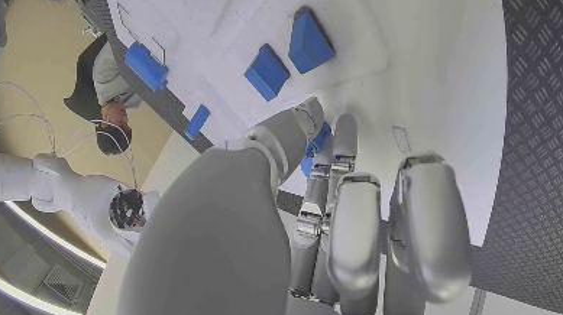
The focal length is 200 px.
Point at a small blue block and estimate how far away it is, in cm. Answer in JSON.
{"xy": [310, 48], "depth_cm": 7.8}
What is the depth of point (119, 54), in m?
0.360
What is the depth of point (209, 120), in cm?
26.8
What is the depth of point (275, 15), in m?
0.087
